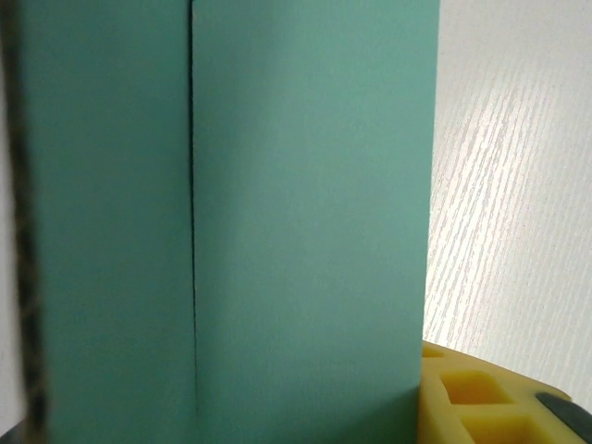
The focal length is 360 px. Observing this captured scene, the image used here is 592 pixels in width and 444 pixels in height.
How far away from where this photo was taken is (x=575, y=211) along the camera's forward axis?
0.518 ft

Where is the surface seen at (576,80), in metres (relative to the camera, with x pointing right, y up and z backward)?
(0.120, 0.060, -0.152)

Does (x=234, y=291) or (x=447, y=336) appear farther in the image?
(x=447, y=336)

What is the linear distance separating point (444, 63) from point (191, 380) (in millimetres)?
151

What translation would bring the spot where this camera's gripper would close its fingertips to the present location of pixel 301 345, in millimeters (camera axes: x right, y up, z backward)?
(-1, 13, 30)

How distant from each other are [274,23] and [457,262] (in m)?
0.136

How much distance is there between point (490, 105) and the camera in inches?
6.00

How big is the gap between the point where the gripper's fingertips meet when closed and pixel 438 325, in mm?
94

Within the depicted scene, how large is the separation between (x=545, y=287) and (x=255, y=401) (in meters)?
0.154

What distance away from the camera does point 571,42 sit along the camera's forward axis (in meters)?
0.151

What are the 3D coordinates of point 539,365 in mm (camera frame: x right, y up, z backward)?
(113, -66, -165)

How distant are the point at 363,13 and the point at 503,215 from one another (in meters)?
0.132

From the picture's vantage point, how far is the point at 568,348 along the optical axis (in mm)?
164

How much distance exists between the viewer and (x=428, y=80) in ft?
0.198

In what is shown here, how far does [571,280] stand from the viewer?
0.528ft

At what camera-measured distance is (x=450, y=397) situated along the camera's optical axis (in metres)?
0.067

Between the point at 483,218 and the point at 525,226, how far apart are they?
20 mm

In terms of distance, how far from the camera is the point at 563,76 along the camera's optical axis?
0.152 m

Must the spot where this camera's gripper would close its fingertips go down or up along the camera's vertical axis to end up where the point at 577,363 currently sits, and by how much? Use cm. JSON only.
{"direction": "down", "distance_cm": 3.0}

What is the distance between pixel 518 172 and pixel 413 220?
0.402 ft

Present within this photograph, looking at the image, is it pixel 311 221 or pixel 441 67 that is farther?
pixel 441 67

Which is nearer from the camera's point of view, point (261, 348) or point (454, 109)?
point (261, 348)

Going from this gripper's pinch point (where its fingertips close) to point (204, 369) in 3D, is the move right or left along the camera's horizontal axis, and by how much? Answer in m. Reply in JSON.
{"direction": "left", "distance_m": 0.018}

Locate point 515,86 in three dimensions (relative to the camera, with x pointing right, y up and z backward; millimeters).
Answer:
(94, 57, -152)

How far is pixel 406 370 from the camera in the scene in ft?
0.206
